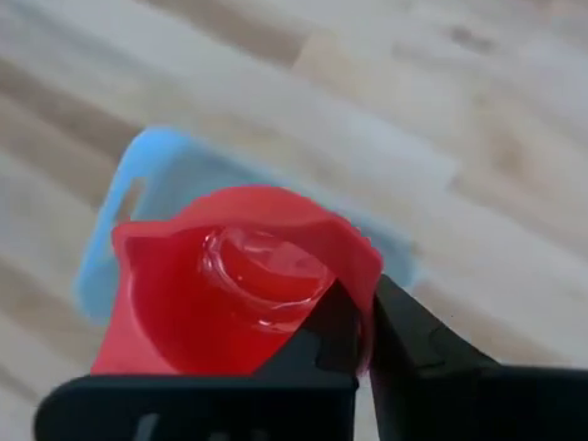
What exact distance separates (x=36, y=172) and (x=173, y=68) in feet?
0.509

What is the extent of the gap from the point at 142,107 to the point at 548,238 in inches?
13.11

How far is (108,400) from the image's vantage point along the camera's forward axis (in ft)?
0.116

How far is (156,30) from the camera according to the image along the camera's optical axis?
346mm

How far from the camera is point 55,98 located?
0.366 m

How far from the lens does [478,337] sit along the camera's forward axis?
29.2 cm

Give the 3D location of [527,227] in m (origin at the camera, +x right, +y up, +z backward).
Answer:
(0.166, -0.005, -0.282)

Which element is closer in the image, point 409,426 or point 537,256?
point 409,426

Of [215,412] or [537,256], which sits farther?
[537,256]

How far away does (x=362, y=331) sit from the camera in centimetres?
9.2

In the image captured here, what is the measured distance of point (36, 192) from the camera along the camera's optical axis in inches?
14.63

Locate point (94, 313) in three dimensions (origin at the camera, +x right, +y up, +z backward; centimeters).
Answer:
(-13.9, -6.5, -29.1)

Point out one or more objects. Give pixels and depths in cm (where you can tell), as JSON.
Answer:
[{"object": "cup", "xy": [228, 297], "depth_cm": 11.9}, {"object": "basket", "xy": [142, 184]}]

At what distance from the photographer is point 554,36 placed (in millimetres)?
281

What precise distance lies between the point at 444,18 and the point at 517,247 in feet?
0.580

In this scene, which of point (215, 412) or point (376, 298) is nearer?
point (215, 412)

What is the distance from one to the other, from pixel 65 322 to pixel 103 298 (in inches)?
4.21

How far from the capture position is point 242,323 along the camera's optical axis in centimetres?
12.0
